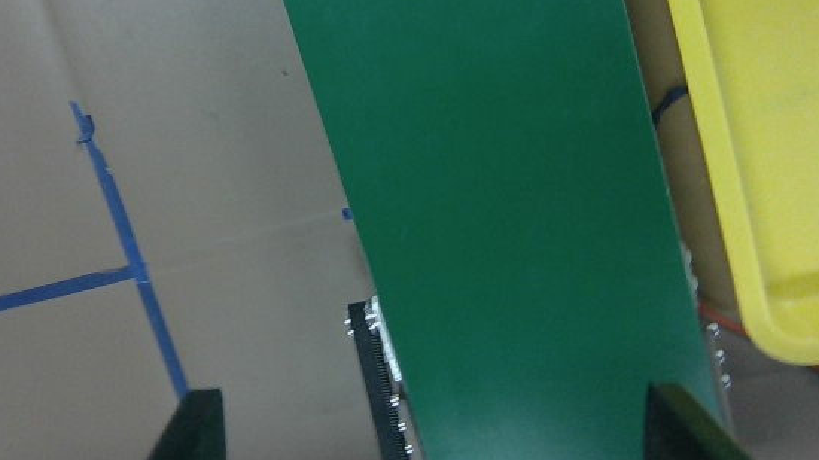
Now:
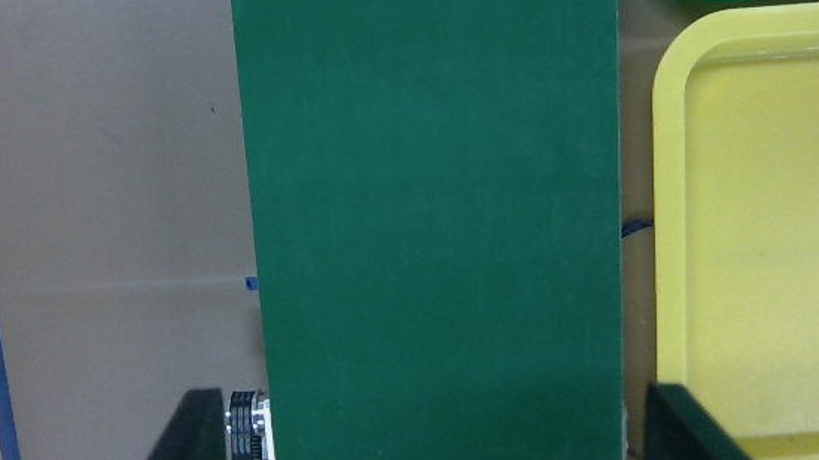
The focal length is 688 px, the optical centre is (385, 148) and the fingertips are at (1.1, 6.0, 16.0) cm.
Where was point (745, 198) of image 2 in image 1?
[775, 44]
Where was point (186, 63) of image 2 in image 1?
[255, 39]
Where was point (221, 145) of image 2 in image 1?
[296, 102]
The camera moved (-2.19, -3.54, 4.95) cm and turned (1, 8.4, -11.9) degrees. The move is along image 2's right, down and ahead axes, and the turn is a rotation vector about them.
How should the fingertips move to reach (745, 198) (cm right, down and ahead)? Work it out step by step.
Same point in image 1: (775, 44)
Lens distortion: small
Corrected for the turn = (775, 44) rotated by (-1, -8.4, 11.9) degrees = (662, 130)
Shift in x = 662 − 745 = -83 px
Pixels from centre = 662 − 385 = 277 px
Depth = (focal length × move right − pixels from centre × move ahead) ÷ shift = (688 × (-2.19) − 277 × 4.95) ÷ (-83) = (-1506.72 − 1371.15) ÷ (-83) = -2877.87 ÷ (-83) = 34.7 cm
Right of the camera = (x − centre x) × depth ÷ focal length = (745 − 385) × 34.7 ÷ 688 = 18.2 cm
Down from the camera = (y − centre y) × depth ÷ focal length = (198 − 148) × 34.7 ÷ 688 = 2.5 cm
Offset = (right, down, depth) − fingertips = (18.2, 2.5, 34.7) − (1.1, 6.0, 16.0) = (17.1, -3.5, 18.7) cm
Between the fingers? no
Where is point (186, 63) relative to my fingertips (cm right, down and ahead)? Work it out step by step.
Same point in image 1: (255, 39)
Lens distortion: small
Corrected for the turn = (255, 39) rotated by (-1, -8.4, 11.9) degrees = (173, 11)
Shift in y = 11 − 63 = -52 px
Pixels from centre = 11 − 148 = -137 px
Depth = (focal length × move down − pixels from centre × move ahead) ÷ shift = (688 × (-3.54) − (-137) × 4.95) ÷ (-52) = (-2435.52 − (-678.15)) ÷ (-52) = -1757.37 ÷ (-52) = 33.8 cm
Right of the camera = (x − centre x) × depth ÷ focal length = (186 − 385) × 33.8 ÷ 688 = -9.8 cm
Down from the camera = (y − centre y) × depth ÷ focal length = (63 − 148) × 33.8 ÷ 688 = -4.2 cm
Offset = (right, down, depth) − fingertips = (-9.8, -4.2, 33.8) − (1.1, 6.0, 16.0) = (-10.9, -10.2, 17.8) cm
Between the fingers? no
